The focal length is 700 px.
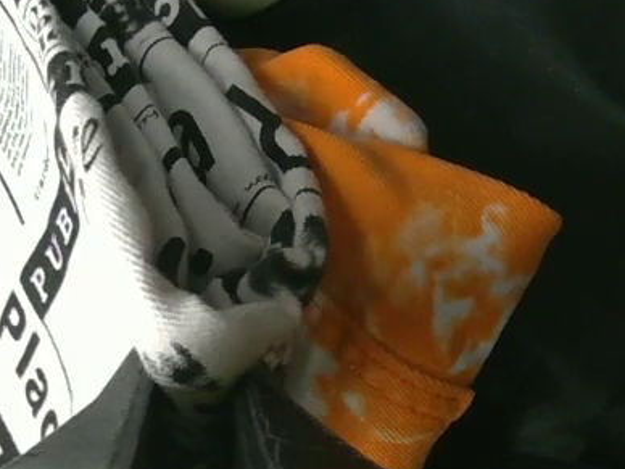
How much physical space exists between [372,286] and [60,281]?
9.0 centimetres

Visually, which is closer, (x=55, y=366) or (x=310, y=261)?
(x=310, y=261)

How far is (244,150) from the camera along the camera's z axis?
0.165 meters

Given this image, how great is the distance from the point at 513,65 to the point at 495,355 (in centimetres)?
7.7

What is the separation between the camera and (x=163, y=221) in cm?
14.4

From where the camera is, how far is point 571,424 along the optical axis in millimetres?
165

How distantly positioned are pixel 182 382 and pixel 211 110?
0.271 feet

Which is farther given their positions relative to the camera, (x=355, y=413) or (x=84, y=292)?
(x=84, y=292)

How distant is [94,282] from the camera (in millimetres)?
176

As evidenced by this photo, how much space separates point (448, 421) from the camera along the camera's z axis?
6.27 inches

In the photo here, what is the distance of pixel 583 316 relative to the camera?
171mm

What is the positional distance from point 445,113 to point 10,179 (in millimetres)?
135

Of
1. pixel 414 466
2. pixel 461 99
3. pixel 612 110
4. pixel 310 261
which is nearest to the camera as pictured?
pixel 310 261

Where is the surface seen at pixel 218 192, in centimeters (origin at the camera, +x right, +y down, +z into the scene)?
(-2.2, -1.0, 16.2)

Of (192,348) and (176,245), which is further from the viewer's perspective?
(176,245)

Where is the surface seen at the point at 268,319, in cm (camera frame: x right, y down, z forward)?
(-0.8, 1.5, 12.1)

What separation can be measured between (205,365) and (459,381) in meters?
0.068

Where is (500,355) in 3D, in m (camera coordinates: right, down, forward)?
(0.046, 0.031, 0.184)

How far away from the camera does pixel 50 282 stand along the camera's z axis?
7.61 inches

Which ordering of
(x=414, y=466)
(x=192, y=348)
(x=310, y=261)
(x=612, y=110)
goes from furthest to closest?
(x=612, y=110)
(x=414, y=466)
(x=310, y=261)
(x=192, y=348)

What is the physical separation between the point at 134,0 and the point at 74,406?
0.118m

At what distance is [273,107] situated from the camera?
0.180 m

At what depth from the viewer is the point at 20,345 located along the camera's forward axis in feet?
0.693
